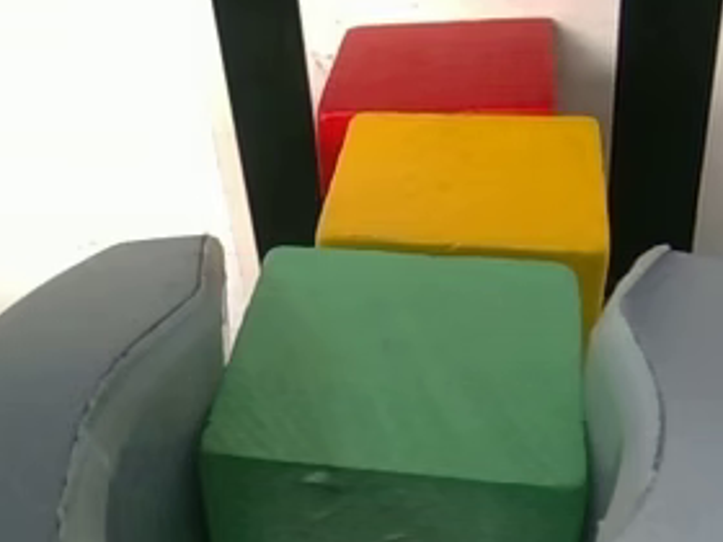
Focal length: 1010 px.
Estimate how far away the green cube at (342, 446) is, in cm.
9.8
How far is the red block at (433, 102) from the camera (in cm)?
17.0
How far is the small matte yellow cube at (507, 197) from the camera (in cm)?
15.7
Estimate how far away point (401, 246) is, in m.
0.142
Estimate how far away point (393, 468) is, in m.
0.098
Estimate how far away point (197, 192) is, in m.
0.238
